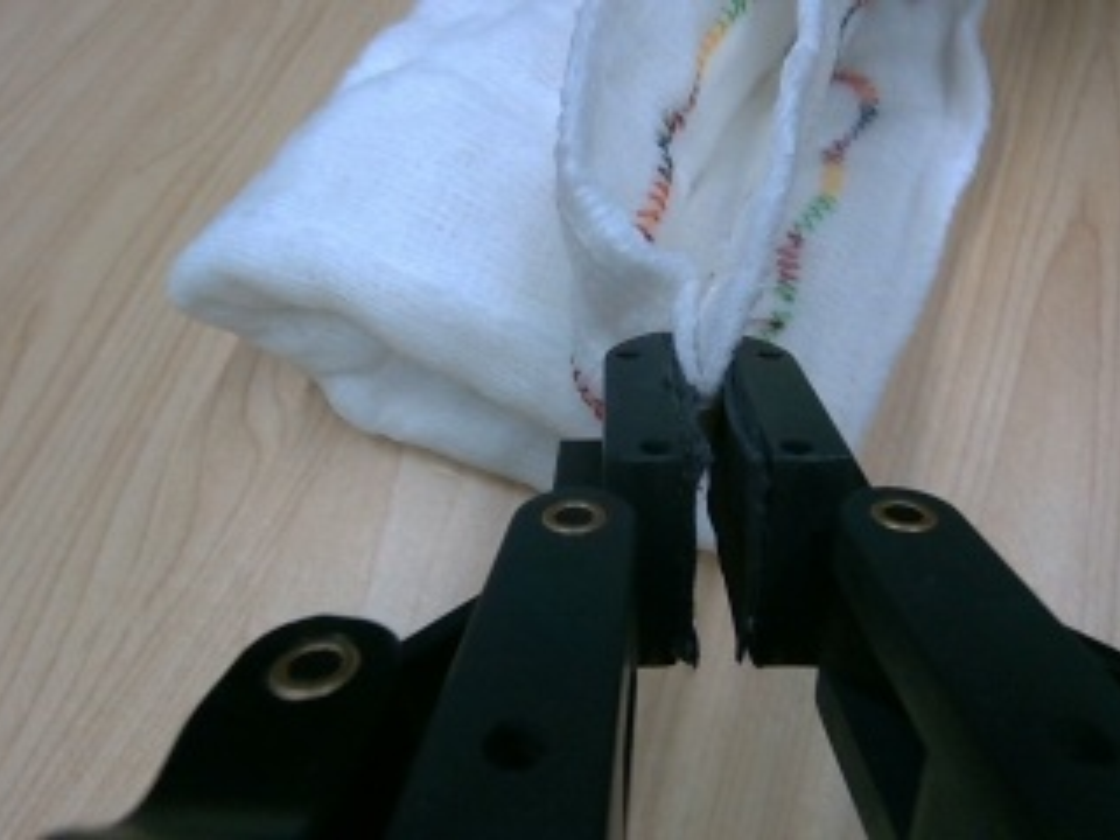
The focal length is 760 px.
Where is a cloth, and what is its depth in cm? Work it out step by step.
Location: (533, 201)
Edge pixels: (194, 243), (943, 243)
Size in pixels = 943 − 194 = 749 px
True size ≈ 14.4 cm
Distance = focal length × true size / size in pixels = 760 × 14.4 / 749 = 14.6 cm
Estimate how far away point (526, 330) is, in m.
0.129
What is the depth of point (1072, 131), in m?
0.170
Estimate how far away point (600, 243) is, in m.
0.103
